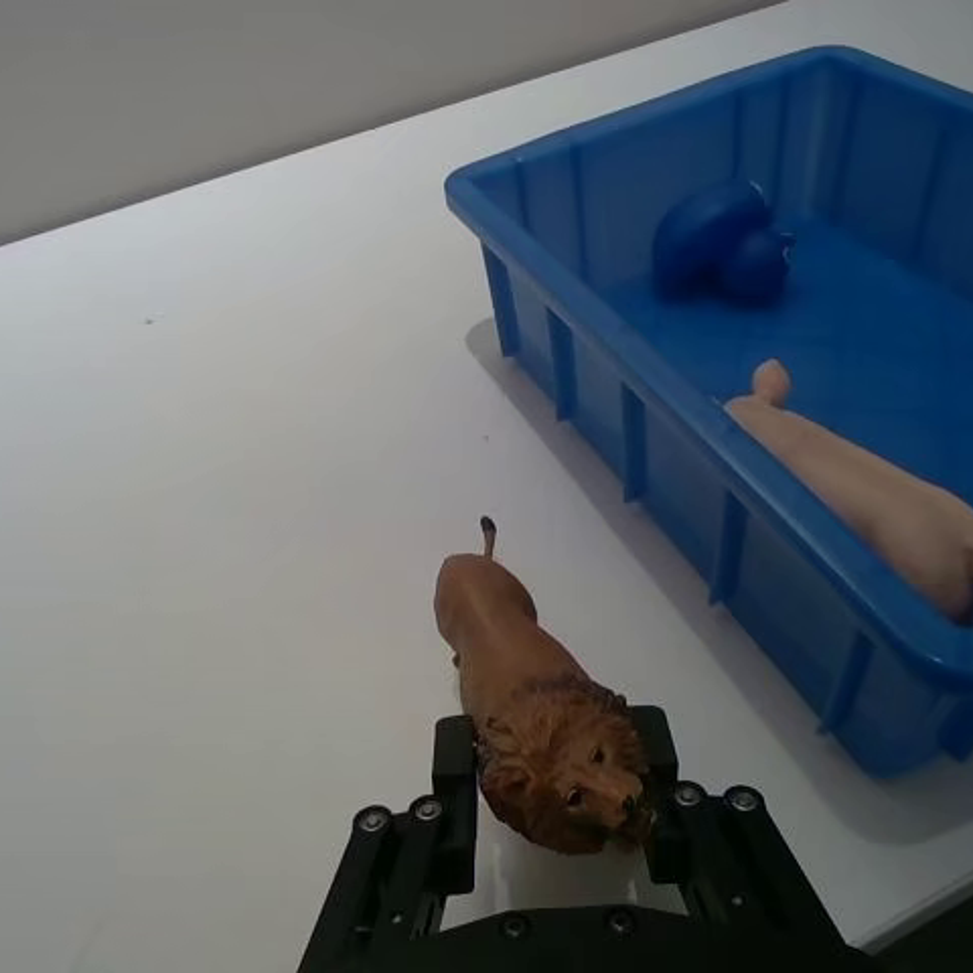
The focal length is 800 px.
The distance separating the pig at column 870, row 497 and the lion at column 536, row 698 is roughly nine centimetres.
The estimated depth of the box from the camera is twenty-two centimetres.
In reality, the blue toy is five centimetres wide.
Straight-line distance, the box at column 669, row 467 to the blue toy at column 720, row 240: twelve centimetres.
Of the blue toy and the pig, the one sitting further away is the blue toy.
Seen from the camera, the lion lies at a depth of sixteen centimetres.
